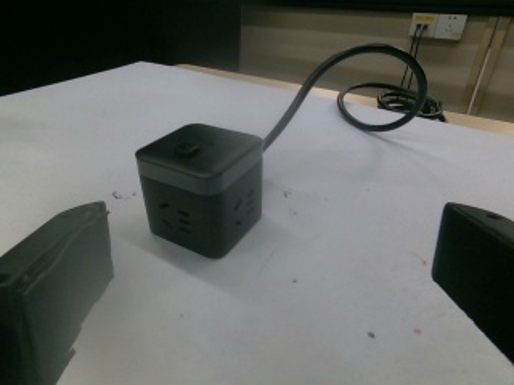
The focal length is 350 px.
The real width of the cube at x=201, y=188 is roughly 7.2 centimetres.
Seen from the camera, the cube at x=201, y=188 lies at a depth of 18.1 centimetres.
